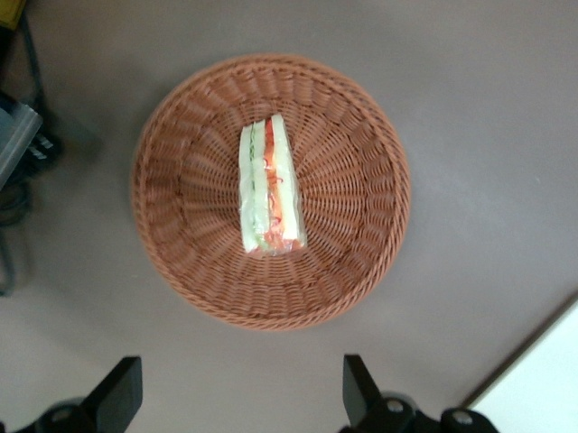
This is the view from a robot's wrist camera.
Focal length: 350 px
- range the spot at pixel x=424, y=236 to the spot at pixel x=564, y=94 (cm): 22
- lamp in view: false
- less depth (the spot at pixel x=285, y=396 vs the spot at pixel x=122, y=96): spot at pixel x=122, y=96
